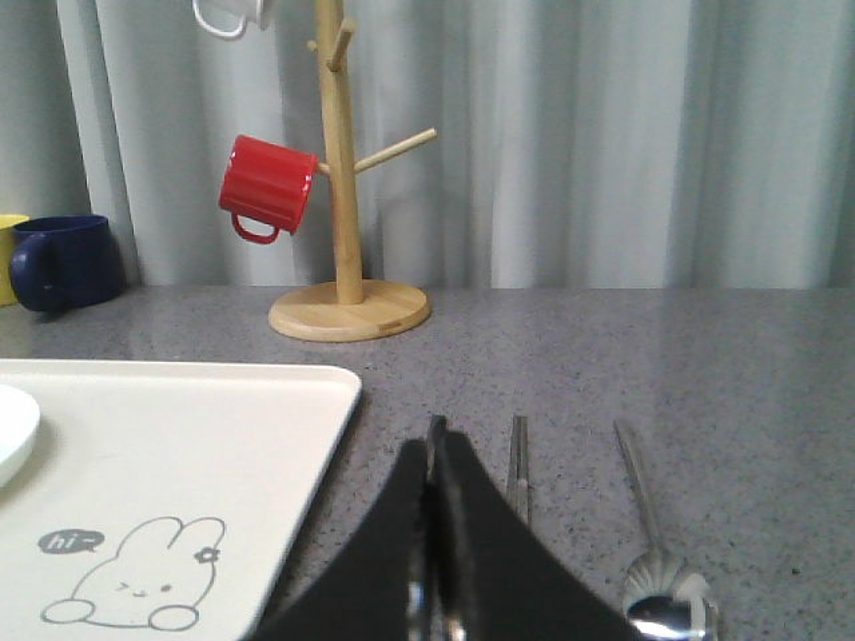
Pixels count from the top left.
end-effector offset to the spoon (cm; use signs: + is right and down and forward) = 10, 14, 11
the white plate at pixel 22,437 distance from fingertips (cm) = 37
